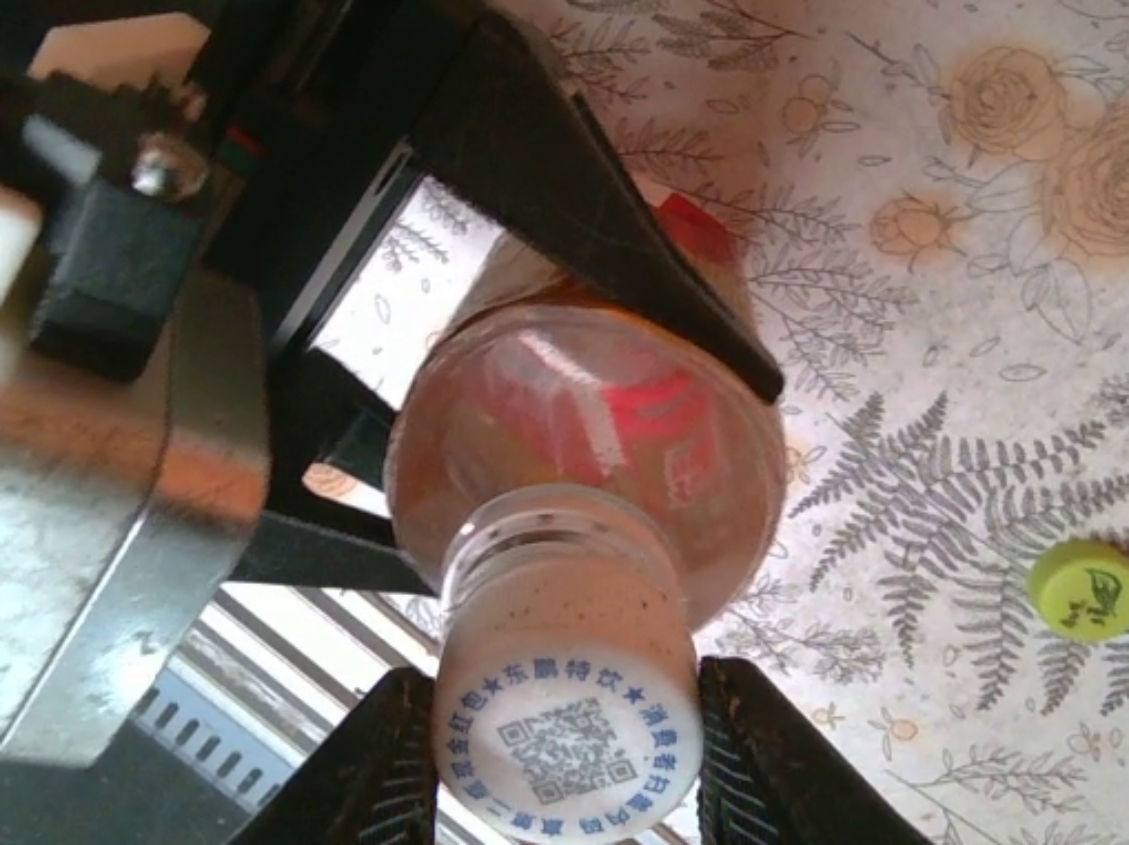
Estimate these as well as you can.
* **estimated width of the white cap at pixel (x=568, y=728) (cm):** 2.7
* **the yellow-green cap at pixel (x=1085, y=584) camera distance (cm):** 25.7
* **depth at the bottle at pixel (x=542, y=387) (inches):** 5.1
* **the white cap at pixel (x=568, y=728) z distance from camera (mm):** 90
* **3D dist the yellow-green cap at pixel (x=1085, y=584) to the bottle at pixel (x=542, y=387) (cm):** 21.4
